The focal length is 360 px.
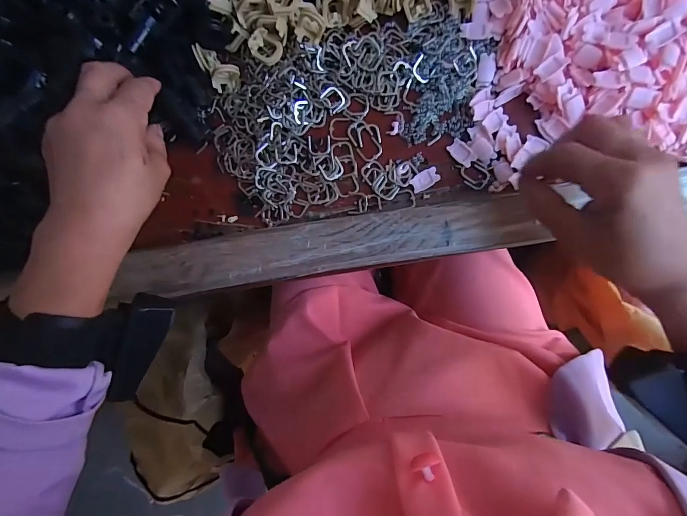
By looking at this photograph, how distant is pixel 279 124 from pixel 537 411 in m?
0.33

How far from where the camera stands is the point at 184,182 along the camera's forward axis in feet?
1.02

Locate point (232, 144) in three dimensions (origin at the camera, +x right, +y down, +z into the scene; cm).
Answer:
(-9.5, -9.8, 30.6)

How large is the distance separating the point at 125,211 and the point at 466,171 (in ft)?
0.82

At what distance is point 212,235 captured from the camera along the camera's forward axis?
11.93 inches

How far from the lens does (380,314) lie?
421mm

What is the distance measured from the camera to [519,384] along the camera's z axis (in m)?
0.32

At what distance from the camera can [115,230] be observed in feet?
0.70

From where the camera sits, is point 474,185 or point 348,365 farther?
point 348,365

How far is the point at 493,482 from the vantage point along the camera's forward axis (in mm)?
152

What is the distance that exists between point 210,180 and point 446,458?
0.891 feet

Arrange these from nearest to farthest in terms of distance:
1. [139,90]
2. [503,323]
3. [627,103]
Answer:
[139,90] < [627,103] < [503,323]

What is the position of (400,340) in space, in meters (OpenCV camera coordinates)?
(0.058, 0.083, 0.359)

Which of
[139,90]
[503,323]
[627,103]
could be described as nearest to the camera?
[139,90]

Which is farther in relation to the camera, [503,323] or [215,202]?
[503,323]

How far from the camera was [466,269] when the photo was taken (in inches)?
15.65

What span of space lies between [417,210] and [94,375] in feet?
0.79

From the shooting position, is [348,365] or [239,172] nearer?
[239,172]

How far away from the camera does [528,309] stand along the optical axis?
40.2 centimetres

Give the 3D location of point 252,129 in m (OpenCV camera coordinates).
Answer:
(-0.077, -0.109, 0.301)

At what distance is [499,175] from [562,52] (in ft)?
0.33

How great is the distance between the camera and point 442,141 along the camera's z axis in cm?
29.7

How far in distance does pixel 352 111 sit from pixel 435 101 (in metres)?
0.07
